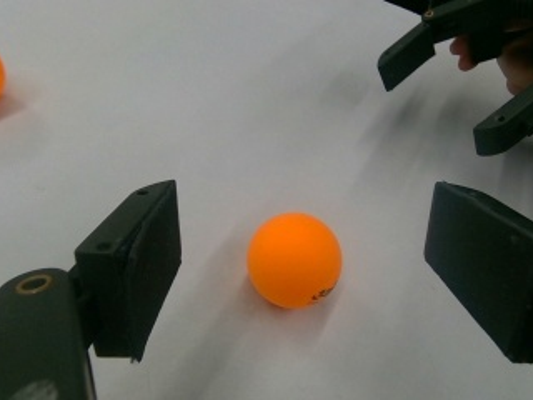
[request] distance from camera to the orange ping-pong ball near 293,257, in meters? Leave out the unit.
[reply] 0.138
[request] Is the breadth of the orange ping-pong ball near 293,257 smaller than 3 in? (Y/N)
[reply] Y.
